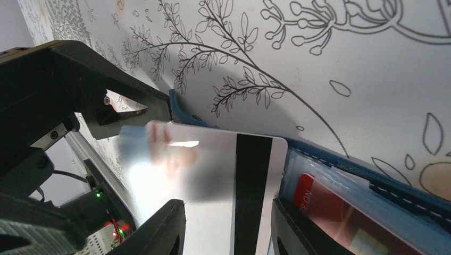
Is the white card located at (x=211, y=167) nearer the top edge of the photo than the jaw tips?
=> Yes.
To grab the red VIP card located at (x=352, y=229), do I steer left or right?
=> My answer: right.
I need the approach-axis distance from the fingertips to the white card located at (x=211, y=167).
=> The white card located at (x=211, y=167) is 13mm ahead.
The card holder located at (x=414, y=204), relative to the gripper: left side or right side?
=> Right, judging by the image.
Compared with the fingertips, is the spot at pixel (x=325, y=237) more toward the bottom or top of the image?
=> The spot at pixel (x=325, y=237) is nearer the bottom of the image than the fingertips.
